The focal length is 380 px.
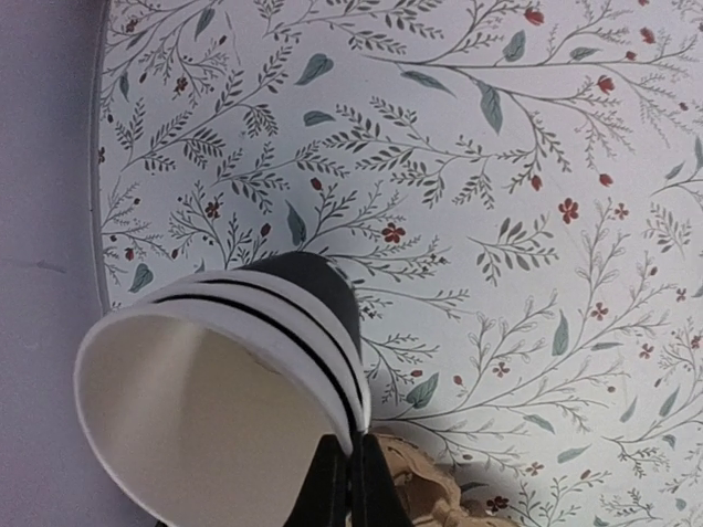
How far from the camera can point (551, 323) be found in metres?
0.245

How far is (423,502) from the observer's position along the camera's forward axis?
245 millimetres

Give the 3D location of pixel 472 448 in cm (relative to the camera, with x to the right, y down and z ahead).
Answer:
(9.6, 14.7, 26.5)

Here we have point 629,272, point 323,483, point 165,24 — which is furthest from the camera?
point 165,24

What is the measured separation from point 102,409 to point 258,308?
68 millimetres

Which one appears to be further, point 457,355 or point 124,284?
point 124,284

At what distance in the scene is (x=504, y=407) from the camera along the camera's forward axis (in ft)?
0.844

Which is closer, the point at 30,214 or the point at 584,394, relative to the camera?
the point at 584,394

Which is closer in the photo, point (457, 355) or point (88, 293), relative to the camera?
point (457, 355)

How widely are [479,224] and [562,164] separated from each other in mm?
77

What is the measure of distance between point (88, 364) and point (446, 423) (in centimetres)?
24.9

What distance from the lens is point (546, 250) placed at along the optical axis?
0.240m

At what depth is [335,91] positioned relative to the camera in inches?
9.90

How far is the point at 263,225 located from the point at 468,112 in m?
0.168

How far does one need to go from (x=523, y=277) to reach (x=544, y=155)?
0.088 m

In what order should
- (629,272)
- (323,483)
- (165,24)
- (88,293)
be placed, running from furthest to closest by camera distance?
(88,293) → (165,24) → (629,272) → (323,483)

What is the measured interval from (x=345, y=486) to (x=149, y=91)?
0.335 meters

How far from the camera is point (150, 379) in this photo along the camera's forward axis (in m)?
0.118

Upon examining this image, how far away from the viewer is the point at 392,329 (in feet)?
0.868

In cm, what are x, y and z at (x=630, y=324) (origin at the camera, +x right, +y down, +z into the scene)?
(21.5, 4.8, 23.4)

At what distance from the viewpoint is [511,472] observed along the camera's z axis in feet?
0.860

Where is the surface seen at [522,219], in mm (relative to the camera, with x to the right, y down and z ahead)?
(118, -30, 241)

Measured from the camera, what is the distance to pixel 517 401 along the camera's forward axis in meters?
0.255
